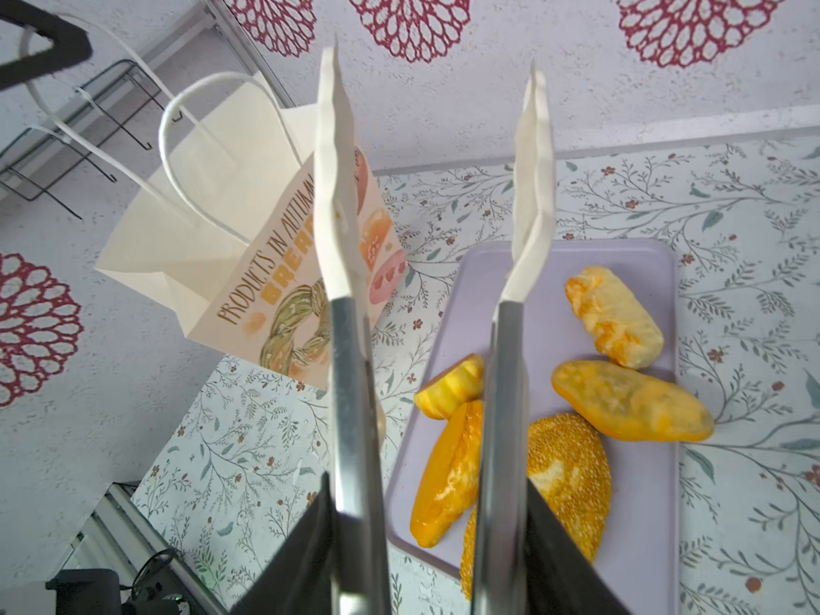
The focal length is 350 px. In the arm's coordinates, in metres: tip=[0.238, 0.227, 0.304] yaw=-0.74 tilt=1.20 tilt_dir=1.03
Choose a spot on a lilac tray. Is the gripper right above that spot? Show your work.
Lilac tray: pixel (637, 554)
Where the gripper would land: (426, 494)
Offset right in the picture: about 0.051 m
Offset up in the picture: about 0.005 m (as if seen from straight overhead; perspective puts the point's pixel below the landing spot)
Picture right, in the arm's axes = (cos(yaw), sin(yaw)) = (cos(-0.74), sin(-0.74)) = (0.738, -0.674)
Picture up, in the arm's axes = (-sin(yaw), cos(yaw)) = (0.674, 0.738)
Move = offset right * picture right + offset up * picture up = 0.051 * (0.738, -0.674) + 0.005 * (0.674, 0.738) = (0.041, -0.031) m
Goal = tip + move = (0.238, 0.227) + (0.041, -0.031) = (0.279, 0.196) m
Length of the move = sqrt(0.041^2 + (-0.031)^2) = 0.051 m
Lined up (within 0.02 m)? 0.051 >= 0.02, so no
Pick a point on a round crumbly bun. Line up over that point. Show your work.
Round crumbly bun: pixel (569, 472)
Where the gripper would land: (426, 494)
Offset right in the picture: about 0.017 m
Offset up in the picture: about 0.055 m
Picture right, in the arm's axes = (cos(yaw), sin(yaw)) = (cos(-0.74), sin(-0.74)) = (0.738, -0.674)
Picture up, in the arm's axes = (-sin(yaw), cos(yaw)) = (0.674, 0.738)
Move = offset right * picture right + offset up * picture up = 0.017 * (0.738, -0.674) + 0.055 * (0.674, 0.738) = (0.050, 0.029) m
Goal = tip + move = (0.238, 0.227) + (0.050, 0.029) = (0.288, 0.256) m
Length of the move = sqrt(0.050^2 + 0.029^2) = 0.058 m
Already lined up (within 0.02 m)? 0.058 >= 0.02, so no
